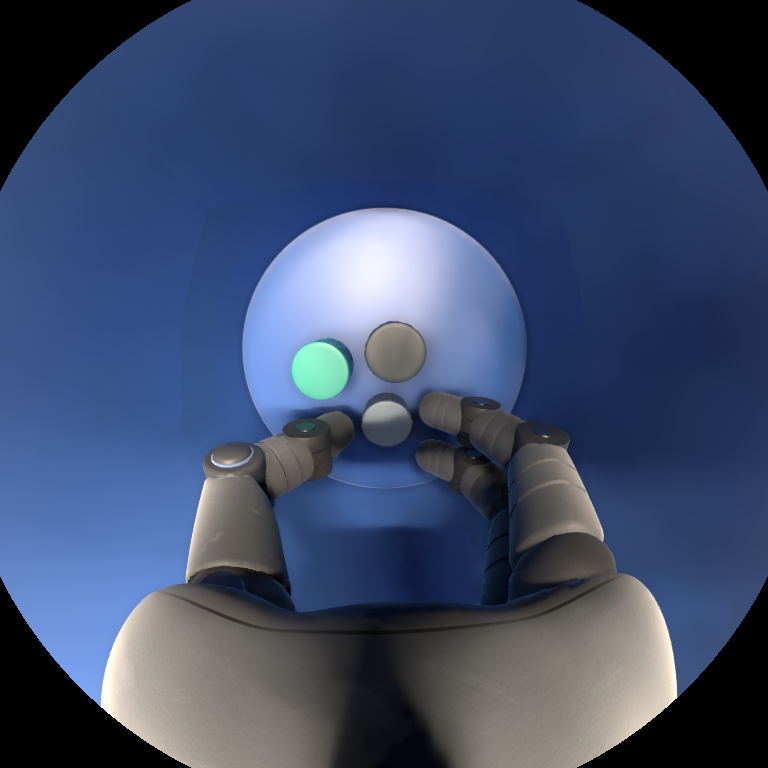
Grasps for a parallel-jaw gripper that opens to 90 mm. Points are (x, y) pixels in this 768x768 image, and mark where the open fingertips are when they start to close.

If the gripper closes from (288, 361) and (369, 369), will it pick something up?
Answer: No

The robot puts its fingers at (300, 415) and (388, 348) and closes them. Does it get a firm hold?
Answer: No

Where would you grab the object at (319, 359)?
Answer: [[298, 332], [355, 397]]

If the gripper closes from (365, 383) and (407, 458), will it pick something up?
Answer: No

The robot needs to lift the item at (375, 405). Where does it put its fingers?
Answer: [[347, 415], [424, 414]]

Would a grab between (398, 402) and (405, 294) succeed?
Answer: Yes

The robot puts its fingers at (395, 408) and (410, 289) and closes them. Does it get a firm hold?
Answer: Yes

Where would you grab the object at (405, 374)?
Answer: [[361, 297], [427, 396]]

